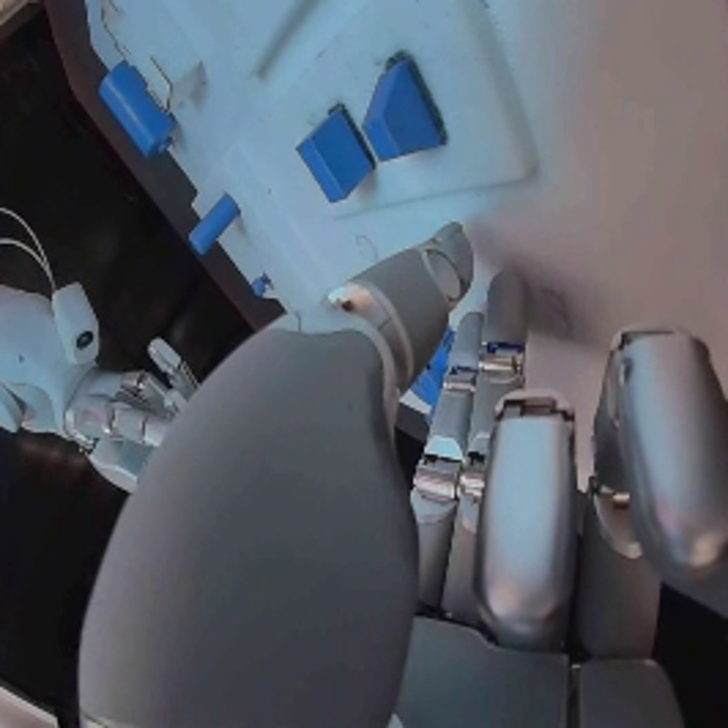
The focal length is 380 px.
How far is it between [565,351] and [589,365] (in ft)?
0.035

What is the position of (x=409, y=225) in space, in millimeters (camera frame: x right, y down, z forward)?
(19, -46, 150)

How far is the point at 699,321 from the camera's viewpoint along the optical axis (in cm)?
8.2

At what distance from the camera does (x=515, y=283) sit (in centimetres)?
12.2

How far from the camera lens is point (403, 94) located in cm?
9.0

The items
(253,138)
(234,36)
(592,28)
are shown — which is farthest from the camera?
(253,138)

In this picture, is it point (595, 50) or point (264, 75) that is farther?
point (264, 75)

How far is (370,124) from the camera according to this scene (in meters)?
0.092

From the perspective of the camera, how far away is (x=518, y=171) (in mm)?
93

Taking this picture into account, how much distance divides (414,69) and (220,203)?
0.189 m

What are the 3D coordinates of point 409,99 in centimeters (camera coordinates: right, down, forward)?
(1.2, -5.7, 9.1)

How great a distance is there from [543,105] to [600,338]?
0.069 m

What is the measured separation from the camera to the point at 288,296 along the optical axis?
1.040 feet

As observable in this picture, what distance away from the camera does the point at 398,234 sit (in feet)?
0.528

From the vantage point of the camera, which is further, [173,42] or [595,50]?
[173,42]

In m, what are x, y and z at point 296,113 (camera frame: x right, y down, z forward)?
(-0.028, -0.083, 0.141)

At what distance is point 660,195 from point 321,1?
0.105 metres

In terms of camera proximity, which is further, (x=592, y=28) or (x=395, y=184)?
(x=395, y=184)

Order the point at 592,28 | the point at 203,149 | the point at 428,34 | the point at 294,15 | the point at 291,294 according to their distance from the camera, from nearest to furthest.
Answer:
1. the point at 592,28
2. the point at 428,34
3. the point at 294,15
4. the point at 203,149
5. the point at 291,294

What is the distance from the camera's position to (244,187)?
227 mm

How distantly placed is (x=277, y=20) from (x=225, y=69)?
0.069 meters

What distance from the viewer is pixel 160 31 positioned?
0.154 m
